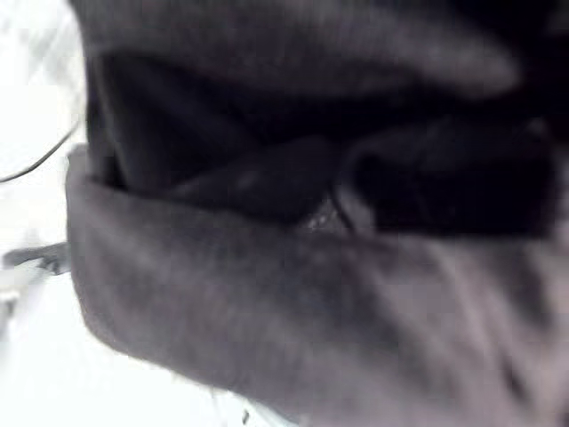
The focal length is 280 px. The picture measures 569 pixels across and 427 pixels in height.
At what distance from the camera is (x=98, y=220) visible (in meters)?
0.070

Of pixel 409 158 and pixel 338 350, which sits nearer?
pixel 338 350

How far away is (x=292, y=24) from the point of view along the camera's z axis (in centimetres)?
6.9

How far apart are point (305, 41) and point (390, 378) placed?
78 millimetres

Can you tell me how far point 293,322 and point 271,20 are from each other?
2.84 inches

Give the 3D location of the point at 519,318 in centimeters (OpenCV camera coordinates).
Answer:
(4.5, 1.7, 5.5)

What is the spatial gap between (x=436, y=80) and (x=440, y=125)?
11mm

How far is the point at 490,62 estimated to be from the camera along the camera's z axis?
7.1 centimetres

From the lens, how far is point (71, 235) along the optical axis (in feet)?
0.257

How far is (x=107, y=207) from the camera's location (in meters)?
0.070

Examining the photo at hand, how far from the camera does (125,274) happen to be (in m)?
0.066

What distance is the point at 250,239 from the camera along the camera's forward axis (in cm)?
6.1

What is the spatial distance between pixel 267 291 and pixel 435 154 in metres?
0.058

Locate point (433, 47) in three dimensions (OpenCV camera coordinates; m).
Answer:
(0.035, -0.045, 0.069)

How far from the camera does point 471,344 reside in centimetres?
5.1

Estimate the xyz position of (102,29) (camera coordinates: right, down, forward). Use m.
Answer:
(-0.055, -0.058, 0.080)

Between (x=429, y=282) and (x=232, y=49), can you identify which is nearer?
(x=429, y=282)

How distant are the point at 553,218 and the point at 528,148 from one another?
0.74 inches

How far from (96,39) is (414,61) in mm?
90

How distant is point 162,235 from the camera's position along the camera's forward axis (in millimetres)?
63

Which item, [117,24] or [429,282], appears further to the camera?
[117,24]
